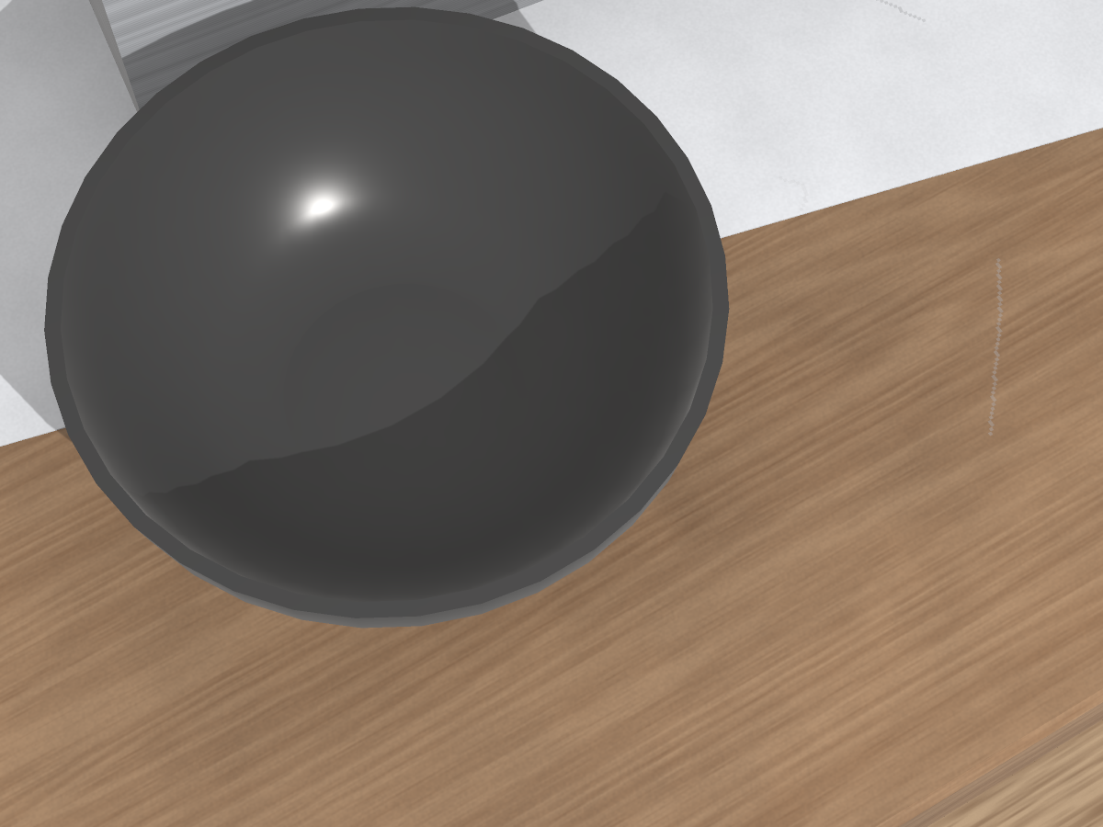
Input: how far away is the bowl at pixel (x=387, y=316) from the surface at (x=444, y=70)
[A] 11cm [B] 5cm [C] 25cm
Output: B
Input: Give me the direct distance from the surface at (x=573, y=93) to the surface at (x=319, y=465).
[A] 9cm [B] 18cm
Output: A
Input: Quick one: depth of the bowl at pixel (x=387, y=316)?
[A] 26cm [B] 44cm [C] 15cm
Output: B
